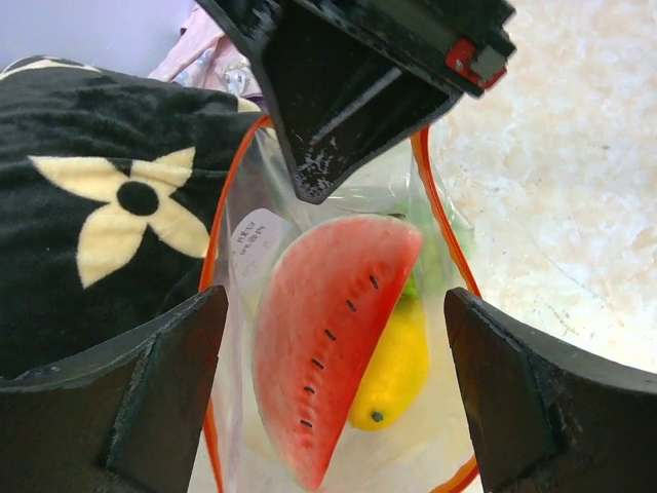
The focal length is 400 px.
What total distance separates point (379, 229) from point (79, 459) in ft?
0.50

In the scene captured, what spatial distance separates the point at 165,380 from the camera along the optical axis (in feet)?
0.32

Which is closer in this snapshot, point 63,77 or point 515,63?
point 63,77

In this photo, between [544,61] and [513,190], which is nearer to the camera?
[513,190]

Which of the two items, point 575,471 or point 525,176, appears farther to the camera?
point 525,176

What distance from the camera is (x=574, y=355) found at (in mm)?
85

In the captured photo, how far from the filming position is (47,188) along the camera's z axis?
12.62 inches

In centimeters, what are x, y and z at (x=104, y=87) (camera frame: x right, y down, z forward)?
(-22.1, -15.3, 38.1)

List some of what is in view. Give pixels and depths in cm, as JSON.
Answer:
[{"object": "watermelon slice", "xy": [329, 340], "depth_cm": 19.9}, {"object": "yellow fruit", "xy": [395, 371], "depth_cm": 27.0}]

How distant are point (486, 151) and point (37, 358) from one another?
0.46 metres

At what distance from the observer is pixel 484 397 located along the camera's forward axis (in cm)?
11.1

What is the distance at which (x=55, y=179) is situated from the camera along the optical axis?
32.4 cm

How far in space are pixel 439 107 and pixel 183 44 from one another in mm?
616

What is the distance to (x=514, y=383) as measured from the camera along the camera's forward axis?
0.301 feet

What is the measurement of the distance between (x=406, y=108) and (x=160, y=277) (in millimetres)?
306

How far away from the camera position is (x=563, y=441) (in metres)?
0.07

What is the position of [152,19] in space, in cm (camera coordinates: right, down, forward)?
(-28.6, -36.0, 62.6)

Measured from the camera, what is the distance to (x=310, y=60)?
0.12 metres
